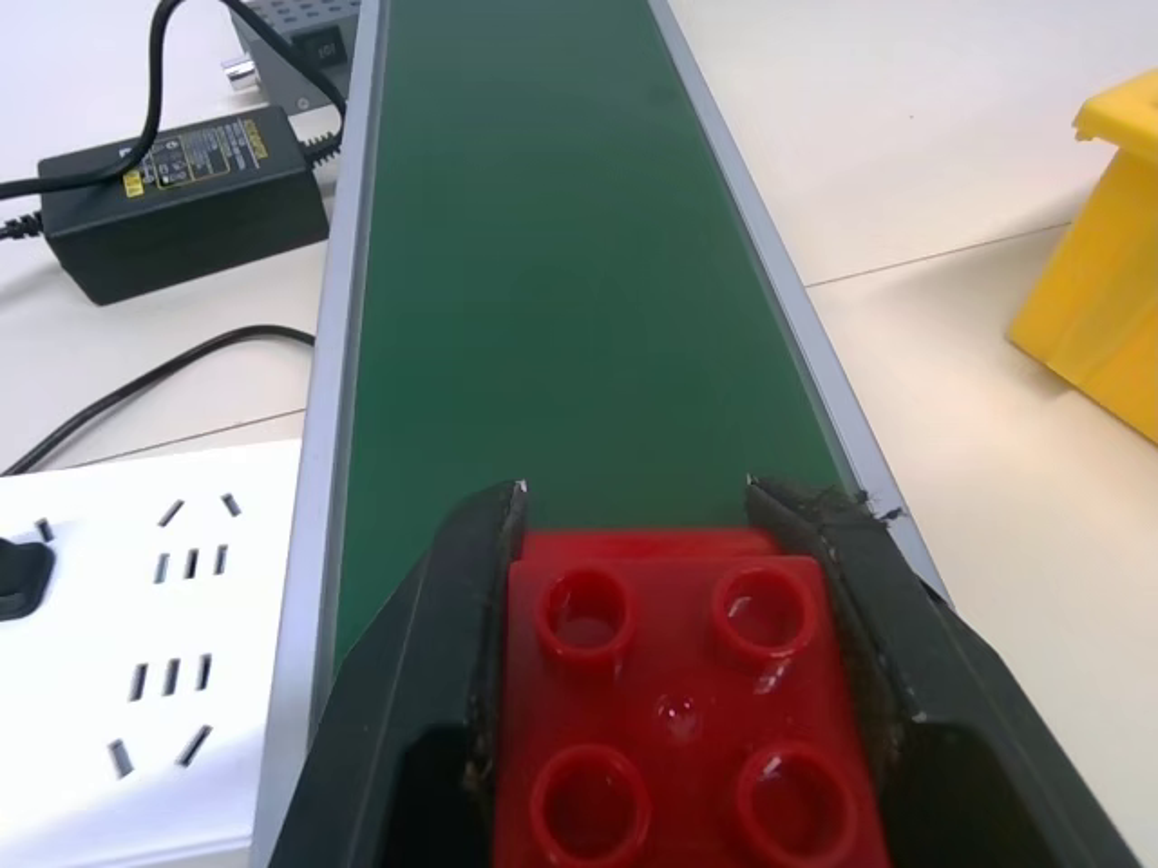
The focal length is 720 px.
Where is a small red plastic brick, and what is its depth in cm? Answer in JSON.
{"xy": [677, 727], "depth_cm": 6.8}
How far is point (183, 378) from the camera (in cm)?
24.2
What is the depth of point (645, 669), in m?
0.071
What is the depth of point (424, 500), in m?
0.117
